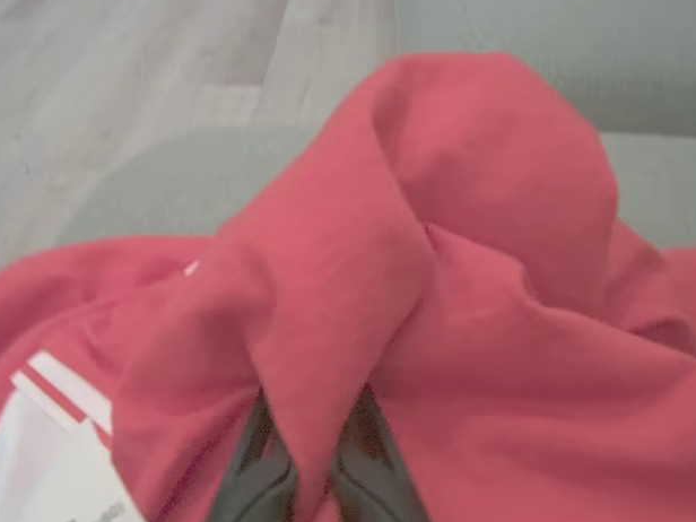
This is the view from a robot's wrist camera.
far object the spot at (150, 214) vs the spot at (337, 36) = The spot at (337, 36)
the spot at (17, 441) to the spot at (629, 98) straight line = 50.0 centimeters
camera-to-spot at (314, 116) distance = 107.8 centimeters
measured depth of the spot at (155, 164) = 34.6 centimeters
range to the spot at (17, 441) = 15.6 centimeters
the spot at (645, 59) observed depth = 48.6 centimeters
